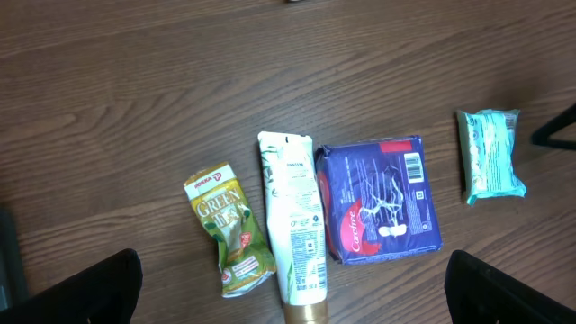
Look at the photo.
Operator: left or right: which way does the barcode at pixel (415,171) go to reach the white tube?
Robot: Left.
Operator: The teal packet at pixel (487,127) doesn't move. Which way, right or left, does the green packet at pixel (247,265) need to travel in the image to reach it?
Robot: Right.
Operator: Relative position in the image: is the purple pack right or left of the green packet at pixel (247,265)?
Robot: Right.
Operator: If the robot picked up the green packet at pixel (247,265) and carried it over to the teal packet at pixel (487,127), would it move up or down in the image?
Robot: Up.
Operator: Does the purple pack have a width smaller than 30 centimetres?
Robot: Yes.
